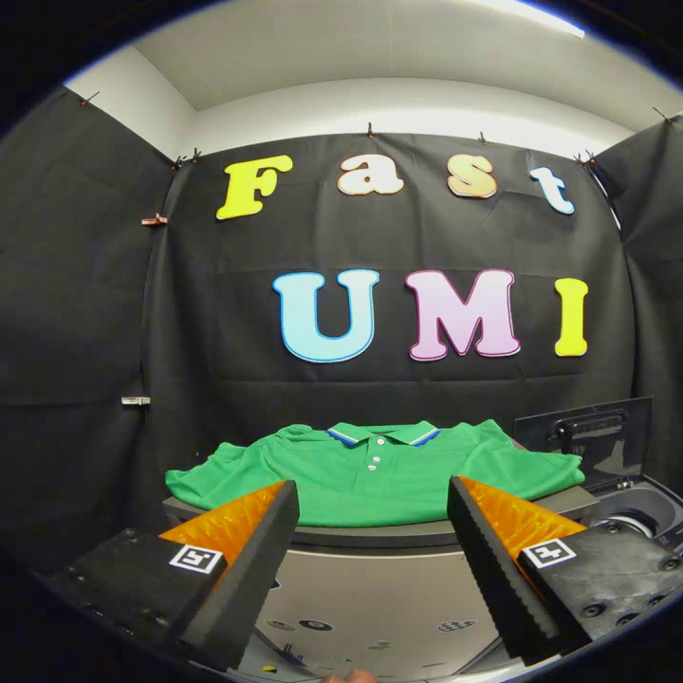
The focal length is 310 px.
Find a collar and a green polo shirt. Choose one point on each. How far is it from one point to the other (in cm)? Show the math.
Collar: at (414, 434), depth ≈ 41.3 cm
Green polo shirt: at (371, 472), depth ≈ 31.7 cm
Gap across the image ≈ 6.2 cm
Depth gap = 41.3 - 31.7 = 9.6 cm
Straight-line distance = sqrt(gap across the image^2 + depth gap^2) = sqrt(6.2^2 + 9.6^2) = 11.4 cm
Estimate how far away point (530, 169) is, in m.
0.935
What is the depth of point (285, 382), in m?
0.916
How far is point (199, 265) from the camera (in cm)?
90.5
